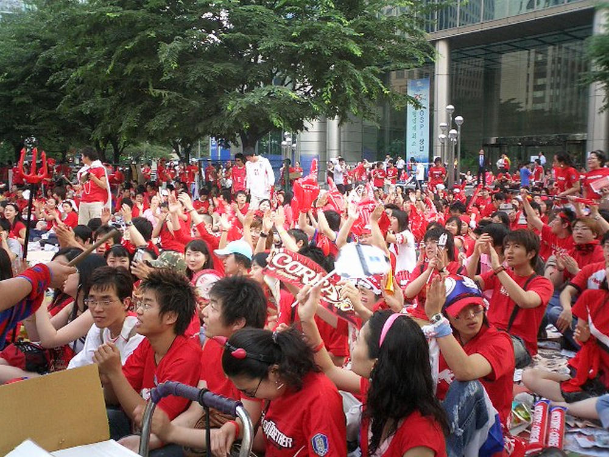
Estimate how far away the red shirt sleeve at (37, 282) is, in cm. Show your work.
Edges: (20, 277), (46, 264)
Real size ≈ 8.7 cm
Size in pixels = √((46 − 20)² + (277 − 264)²) = 29 px
Focal length ≈ 650 px
Distance = focal length × real size ÷ size in pixels = 650 × 8.7 ÷ 29 = 195.0 cm
